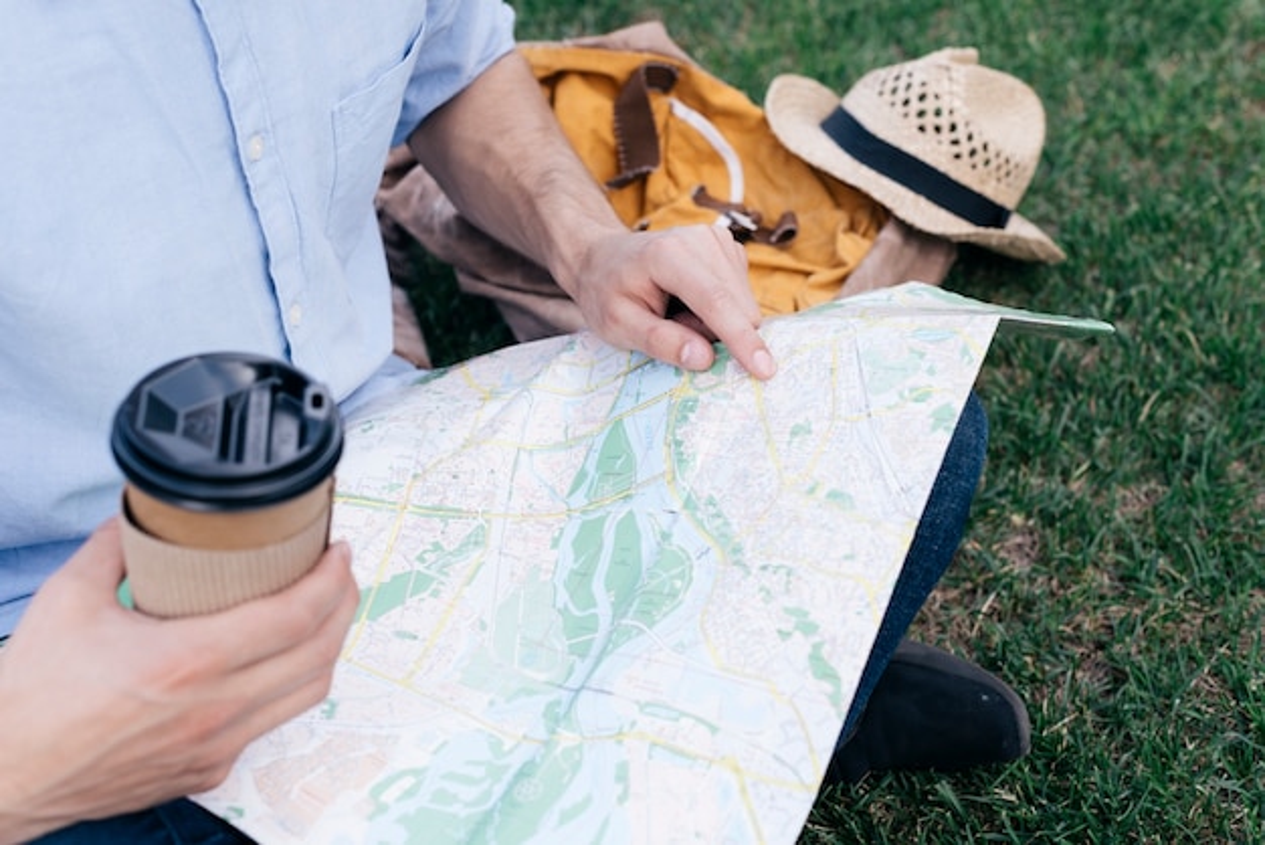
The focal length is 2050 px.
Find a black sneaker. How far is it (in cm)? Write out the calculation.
Location: (932, 718)
Edges: (835, 750), (1021, 702)
Size in pixels = √((1021 − 835)² + (750 − 702)²) = 192 px
True size ≈ 12.2 cm
Depth = focal length × true size ÷ size in pixels = 2050 × 12.2 ÷ 192 = 130.3 cm
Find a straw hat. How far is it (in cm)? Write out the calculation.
Location: (928, 146)
Edges: (768, 87), (1063, 255)
Size in pixels = √((1063 − 768)² + (255 − 87)²) = 339 px
True size ≈ 27.7 cm
Depth = focal length × true size ÷ size in pixels = 2050 × 27.7 ÷ 339 = 167.5 cm
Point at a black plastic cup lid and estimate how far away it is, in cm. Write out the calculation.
Location: (227, 433)
Edges: (112, 435), (342, 431)
Size in pixels = √((342 − 112)² + (435 − 431)²) = 230 px
True size ≈ 9.2 cm
Depth = focal length × true size ÷ size in pixels = 2050 × 9.2 ÷ 230 = 82.0 cm
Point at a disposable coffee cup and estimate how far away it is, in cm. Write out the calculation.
Location: (223, 480)
Edges: (182, 615), (261, 356)
Size in pixels = √((261 − 182)² + (615 − 356)²) = 271 px
True size ≈ 10.9 cm
Depth = focal length × true size ÷ size in pixels = 2050 × 10.9 ÷ 271 = 82.5 cm
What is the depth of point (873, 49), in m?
1.982
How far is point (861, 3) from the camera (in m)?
2.048
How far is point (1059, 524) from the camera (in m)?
1.475
